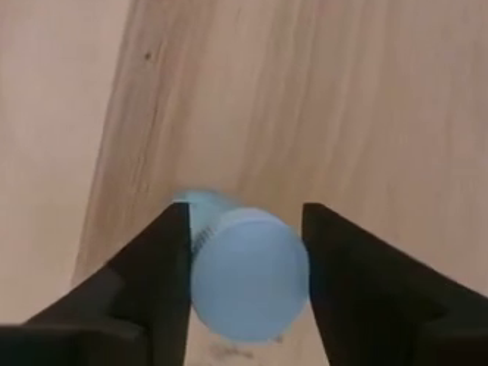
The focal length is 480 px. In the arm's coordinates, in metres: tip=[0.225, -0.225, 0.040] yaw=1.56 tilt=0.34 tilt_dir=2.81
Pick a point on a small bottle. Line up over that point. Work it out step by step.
Small bottle: at (250, 256)
Spot straight below the gripper: (244, 226)
Error right in the image ≈ -0.001 m
Error up in the image ≈ -0.004 m
Image right, in the arm's axes = (cos(yaw), sin(yaw)) = (cos(1.56), sin(1.56)) = (0.011, 1.000)
Image up, in the arm's axes = (-sin(yaw), cos(yaw)) = (-1.000, 0.011)
Move = error right · image right + error up · image up = -0.001 · (0.011, 1.000) + (-0.004) · (-1.000, 0.011) = (0.004, -0.001) m
Goal = tip + move = (0.225, -0.225) + (0.004, -0.001) = (0.229, -0.226) m
Length of the move = √(0.004² + (-0.001)²) = 0.004 m
Lined up before moving (within 0.02 m)? 0.004 < 0.02, so yes
